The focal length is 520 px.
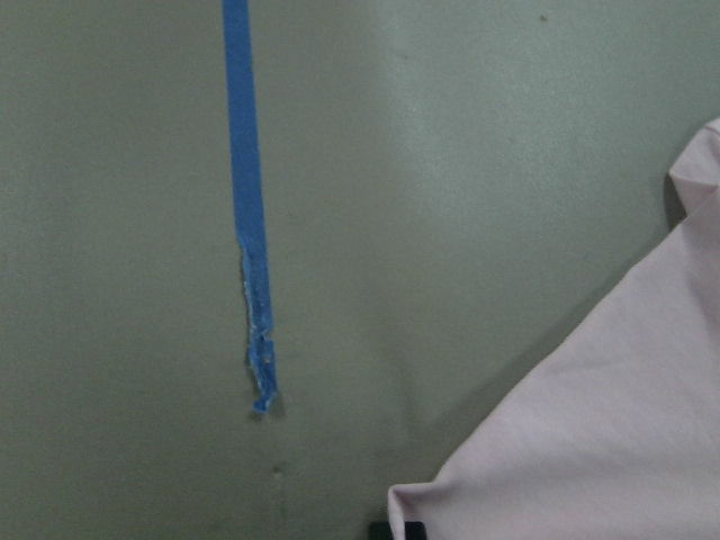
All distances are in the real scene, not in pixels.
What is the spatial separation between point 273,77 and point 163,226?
0.069m

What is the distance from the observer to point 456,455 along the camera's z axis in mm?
163

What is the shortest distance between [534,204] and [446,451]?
0.092m

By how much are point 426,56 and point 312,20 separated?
0.153 feet

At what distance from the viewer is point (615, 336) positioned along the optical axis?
0.177m

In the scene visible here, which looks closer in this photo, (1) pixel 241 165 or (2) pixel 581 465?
(2) pixel 581 465

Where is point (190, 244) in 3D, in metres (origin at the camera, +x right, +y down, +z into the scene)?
(-0.058, -0.010, 0.177)

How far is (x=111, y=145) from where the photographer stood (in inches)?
7.30

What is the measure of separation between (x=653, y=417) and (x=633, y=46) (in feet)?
0.473

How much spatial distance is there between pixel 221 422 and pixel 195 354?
0.023 metres

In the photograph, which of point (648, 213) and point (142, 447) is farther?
point (648, 213)

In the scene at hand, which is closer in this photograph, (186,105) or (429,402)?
(429,402)

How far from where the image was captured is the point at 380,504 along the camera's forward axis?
160mm

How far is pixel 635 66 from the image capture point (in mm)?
207

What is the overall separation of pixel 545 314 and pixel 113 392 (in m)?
0.143

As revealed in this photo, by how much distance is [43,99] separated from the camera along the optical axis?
0.619 ft

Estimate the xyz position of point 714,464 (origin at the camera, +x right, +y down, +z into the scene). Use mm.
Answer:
(114, 61, 167)

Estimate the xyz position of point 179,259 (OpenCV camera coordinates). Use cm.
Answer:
(-6.1, -0.5, 17.6)

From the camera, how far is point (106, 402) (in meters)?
0.163

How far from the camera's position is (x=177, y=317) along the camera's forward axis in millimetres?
171

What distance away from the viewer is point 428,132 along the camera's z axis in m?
0.194
